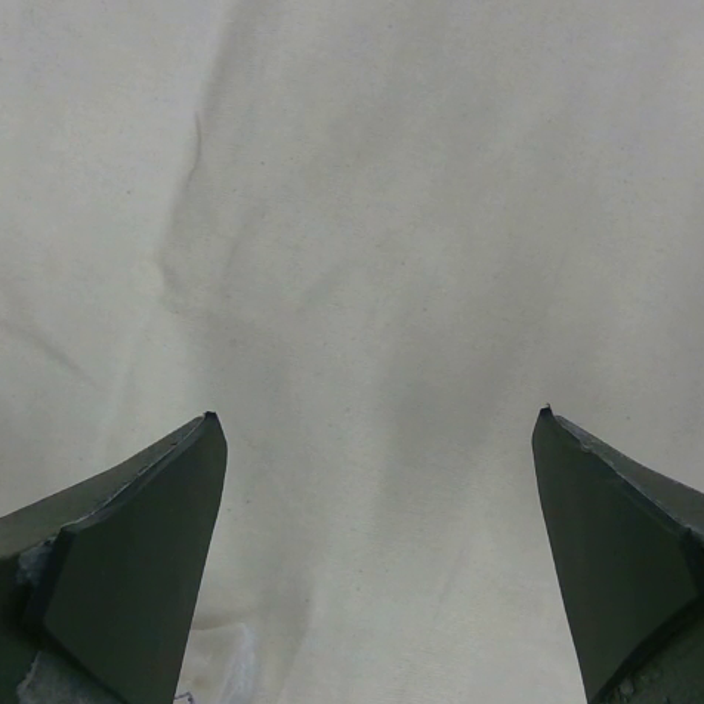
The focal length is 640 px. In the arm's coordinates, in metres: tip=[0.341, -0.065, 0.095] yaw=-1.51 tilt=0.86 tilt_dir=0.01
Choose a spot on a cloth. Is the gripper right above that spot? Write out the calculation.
Cloth: pixel (358, 222)
Going straight down, the gripper lands at: (369, 396)
Gap right in the picture ≈ -0.003 m
Gap up in the picture ≈ 0.062 m
Picture right, in the arm's axes = (cos(yaw), sin(yaw)) = (cos(-1.51), sin(-1.51)) = (0.061, -0.998)
Picture up, in the arm's axes = (-sin(yaw), cos(yaw)) = (0.998, 0.061)
Move = gap right × picture right + gap up × picture up = -0.003 × (0.061, -0.998) + 0.062 × (0.998, 0.061) = (0.062, 0.007) m
Target = tip + move = (0.341, -0.065) + (0.062, 0.007) = (0.403, -0.058) m
Length of the move = √(0.062² + 0.007²) = 0.062 m
Lined up (within 0.02 m)? 0.062 ≥ 0.02, so no
